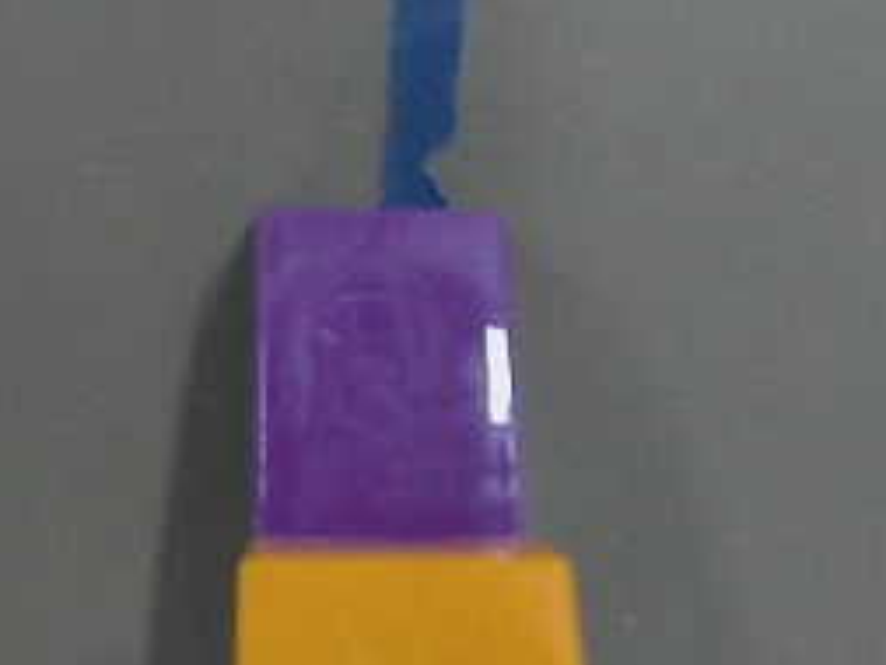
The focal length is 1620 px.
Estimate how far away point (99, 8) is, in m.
0.222
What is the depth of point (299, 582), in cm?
15.3
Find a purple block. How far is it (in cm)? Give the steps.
Location: (386, 306)
Edges: (260, 376), (513, 376)
Size in the image = 513 - 260 = 253 px
Actual size ≈ 2.9 cm
Depth = focal length * actual size / size in the image = 1620 * 2.9 / 253 = 18.6 cm
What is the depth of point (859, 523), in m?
0.219
